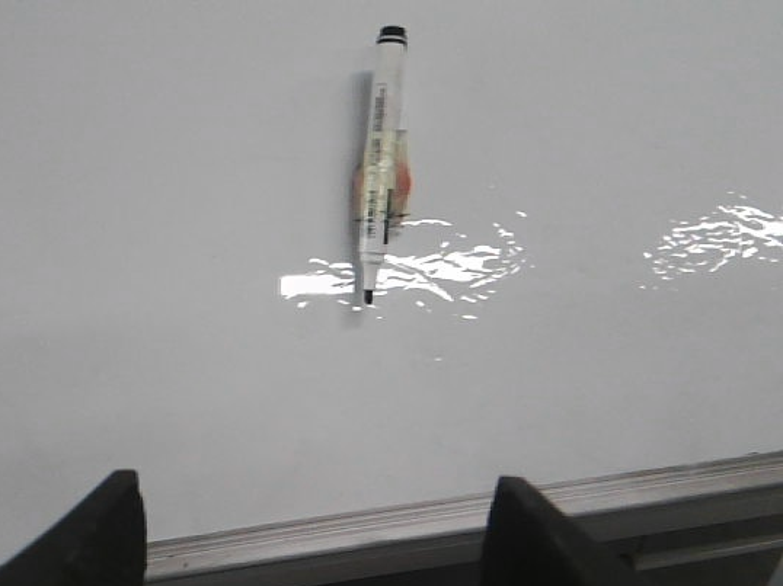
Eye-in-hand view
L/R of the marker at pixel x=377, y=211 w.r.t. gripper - Right
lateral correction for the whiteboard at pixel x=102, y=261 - Left
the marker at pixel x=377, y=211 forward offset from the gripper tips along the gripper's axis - 254 mm
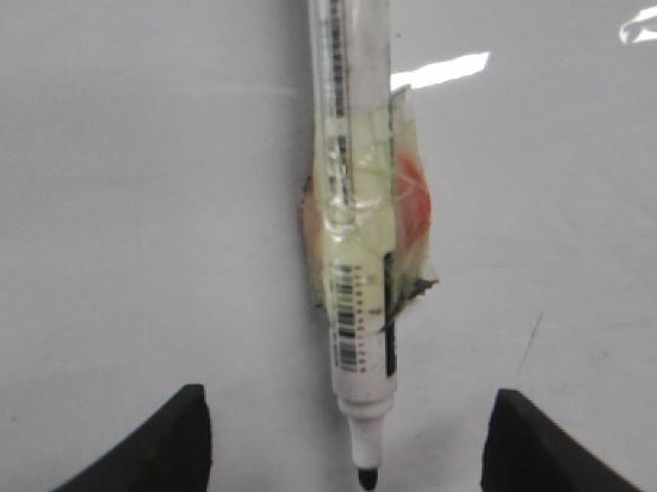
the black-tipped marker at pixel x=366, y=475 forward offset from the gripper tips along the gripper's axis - 20 mm
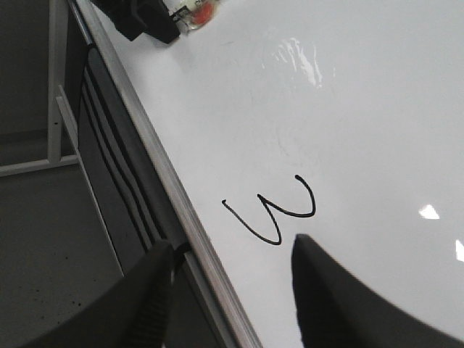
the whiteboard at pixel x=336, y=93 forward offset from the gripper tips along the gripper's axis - 212 mm
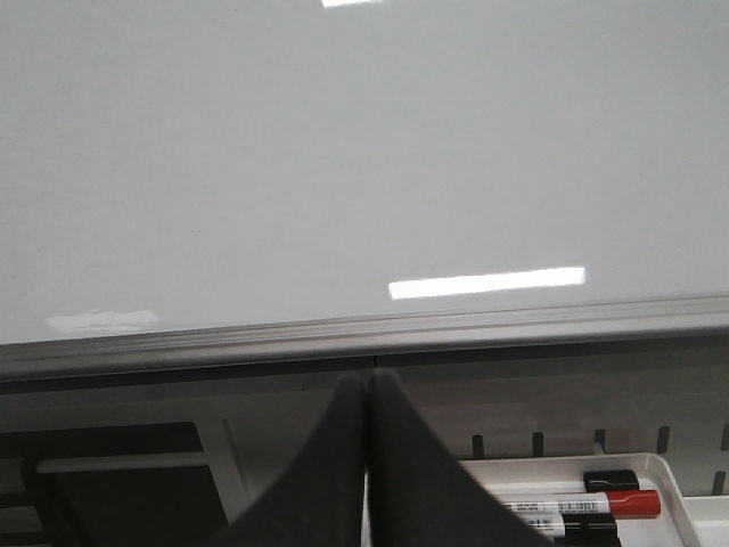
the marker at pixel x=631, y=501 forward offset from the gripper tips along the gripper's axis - 176 mm
